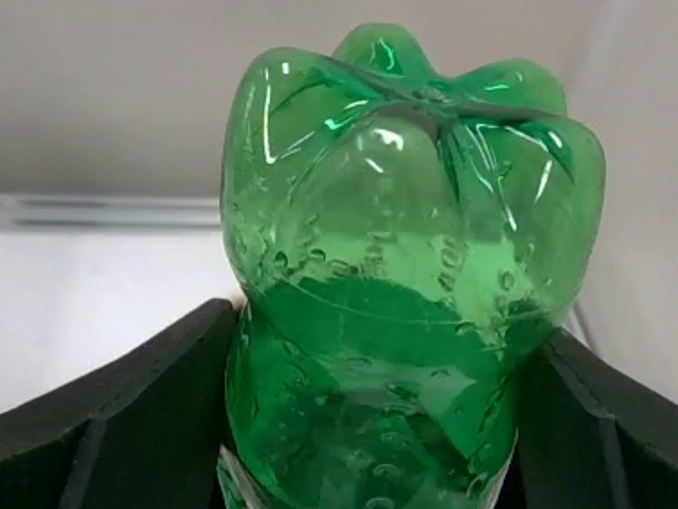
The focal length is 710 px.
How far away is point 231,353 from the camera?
0.137 m

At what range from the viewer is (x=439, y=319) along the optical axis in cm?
10.4

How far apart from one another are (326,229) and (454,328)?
2.4 cm

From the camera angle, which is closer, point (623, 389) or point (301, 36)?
point (623, 389)

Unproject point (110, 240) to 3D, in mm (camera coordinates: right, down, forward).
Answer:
(-237, -16, 758)

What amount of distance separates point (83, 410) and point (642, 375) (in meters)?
0.657

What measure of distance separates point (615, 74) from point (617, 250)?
0.186m

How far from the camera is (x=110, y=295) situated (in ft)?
2.322

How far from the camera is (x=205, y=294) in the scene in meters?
0.723

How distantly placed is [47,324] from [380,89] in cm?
63.7

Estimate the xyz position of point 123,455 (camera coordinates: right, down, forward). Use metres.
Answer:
(-0.026, 0.024, 0.088)

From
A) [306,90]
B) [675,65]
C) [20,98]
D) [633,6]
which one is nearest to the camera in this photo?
[306,90]

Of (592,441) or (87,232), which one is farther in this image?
(87,232)

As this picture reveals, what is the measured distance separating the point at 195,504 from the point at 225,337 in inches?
1.18

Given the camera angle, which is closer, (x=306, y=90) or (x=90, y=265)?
(x=306, y=90)

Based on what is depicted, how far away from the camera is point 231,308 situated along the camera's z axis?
0.144m

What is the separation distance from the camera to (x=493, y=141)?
0.332 feet

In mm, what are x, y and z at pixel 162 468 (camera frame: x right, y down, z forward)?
(-24, 30, 102)

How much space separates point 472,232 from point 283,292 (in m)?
0.030

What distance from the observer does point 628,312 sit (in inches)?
26.85

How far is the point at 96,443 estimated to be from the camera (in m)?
0.082

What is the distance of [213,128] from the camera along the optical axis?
802 mm

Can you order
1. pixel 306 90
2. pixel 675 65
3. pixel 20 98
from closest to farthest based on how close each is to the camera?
pixel 306 90
pixel 675 65
pixel 20 98
